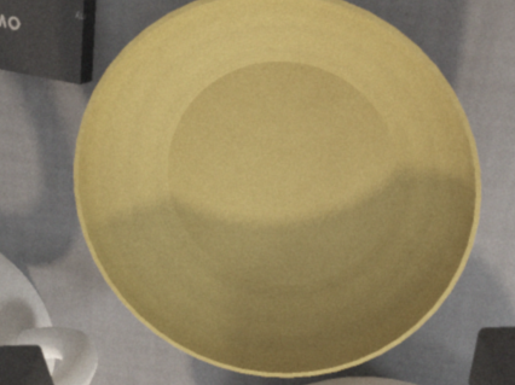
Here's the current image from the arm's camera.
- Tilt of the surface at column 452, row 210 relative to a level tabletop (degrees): 57
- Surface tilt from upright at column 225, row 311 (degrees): 47
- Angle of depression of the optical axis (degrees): 70
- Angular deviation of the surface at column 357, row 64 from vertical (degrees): 56
